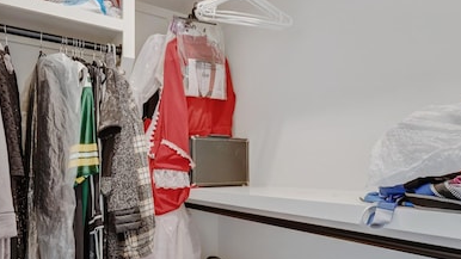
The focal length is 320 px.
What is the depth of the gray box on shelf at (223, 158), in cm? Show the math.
Endpoints: (192, 159), (249, 159)
Real size: about 29.2 cm
Apparent size = 249 - 192 = 57 px
Distance from the camera = focal length * real size / apparent size = 320 * 29.2 / 57 = 163.9 cm
